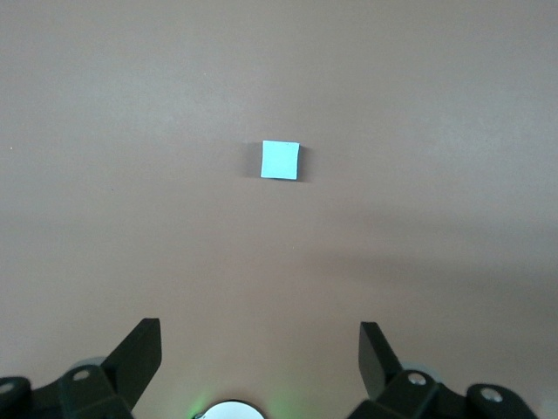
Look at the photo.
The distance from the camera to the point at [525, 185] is 60.4 cm.
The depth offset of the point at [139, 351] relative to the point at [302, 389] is -55.0 cm.
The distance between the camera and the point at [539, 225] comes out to 61.5 cm.
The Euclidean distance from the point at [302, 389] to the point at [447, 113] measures 59.2 cm.
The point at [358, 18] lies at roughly 56.4 cm from the camera.
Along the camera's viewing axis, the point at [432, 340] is 65.4 cm out.
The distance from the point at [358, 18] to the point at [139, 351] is 60.6 cm.
